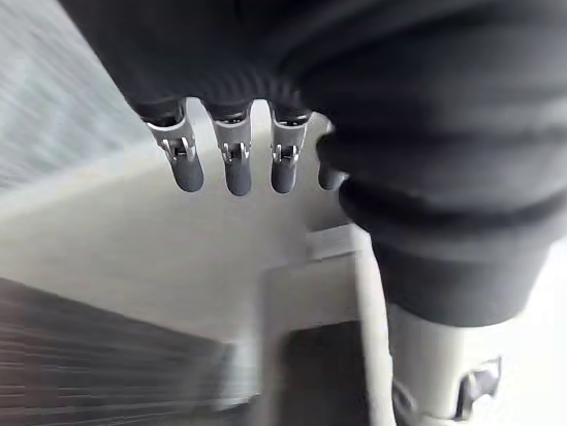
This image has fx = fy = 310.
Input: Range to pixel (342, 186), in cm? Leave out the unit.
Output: 8.2
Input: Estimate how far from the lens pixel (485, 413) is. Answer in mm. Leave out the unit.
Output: 99
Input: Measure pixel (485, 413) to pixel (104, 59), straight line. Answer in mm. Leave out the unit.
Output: 152
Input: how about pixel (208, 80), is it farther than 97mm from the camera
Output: nope
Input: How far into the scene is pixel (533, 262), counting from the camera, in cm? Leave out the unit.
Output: 6.3
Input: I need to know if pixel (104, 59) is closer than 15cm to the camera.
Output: yep
